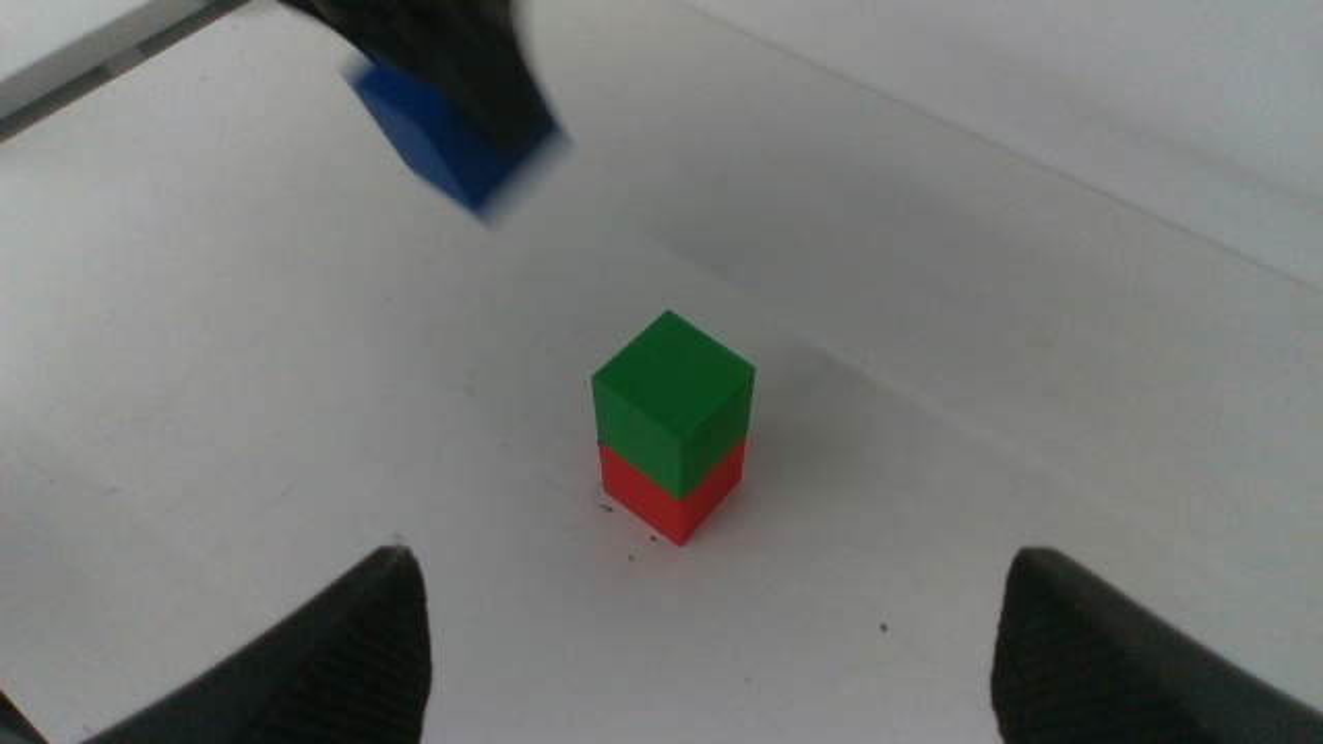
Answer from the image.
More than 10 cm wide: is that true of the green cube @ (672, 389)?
no
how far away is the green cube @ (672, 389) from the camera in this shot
about 0.387 m
